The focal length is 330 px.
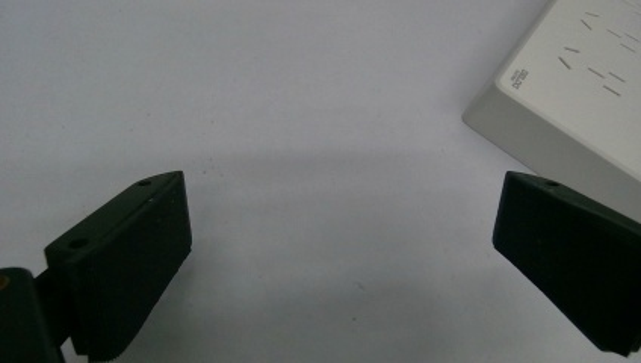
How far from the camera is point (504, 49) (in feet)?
0.629

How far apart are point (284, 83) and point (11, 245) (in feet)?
0.367

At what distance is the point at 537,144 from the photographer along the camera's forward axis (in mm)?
141

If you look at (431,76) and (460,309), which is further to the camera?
(431,76)

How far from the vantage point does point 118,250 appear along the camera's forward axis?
0.063m

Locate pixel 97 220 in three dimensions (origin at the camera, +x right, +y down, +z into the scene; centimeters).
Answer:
(-4.5, 0.8, 6.6)

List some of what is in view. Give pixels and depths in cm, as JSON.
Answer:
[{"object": "power strip", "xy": [575, 91], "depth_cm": 14.3}]

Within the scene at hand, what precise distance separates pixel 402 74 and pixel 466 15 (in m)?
0.077

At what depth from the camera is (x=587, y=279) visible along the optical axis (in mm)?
70

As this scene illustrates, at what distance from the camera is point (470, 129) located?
0.509ft

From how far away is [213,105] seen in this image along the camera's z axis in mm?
135

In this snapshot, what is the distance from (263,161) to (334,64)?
0.065 meters

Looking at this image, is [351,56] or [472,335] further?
[351,56]

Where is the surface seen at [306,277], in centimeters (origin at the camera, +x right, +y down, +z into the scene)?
(-0.5, 3.2, 11.0)

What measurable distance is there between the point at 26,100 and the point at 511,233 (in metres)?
0.171

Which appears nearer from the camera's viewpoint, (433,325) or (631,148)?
(433,325)

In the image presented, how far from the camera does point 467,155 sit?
147 mm

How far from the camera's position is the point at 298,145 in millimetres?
134
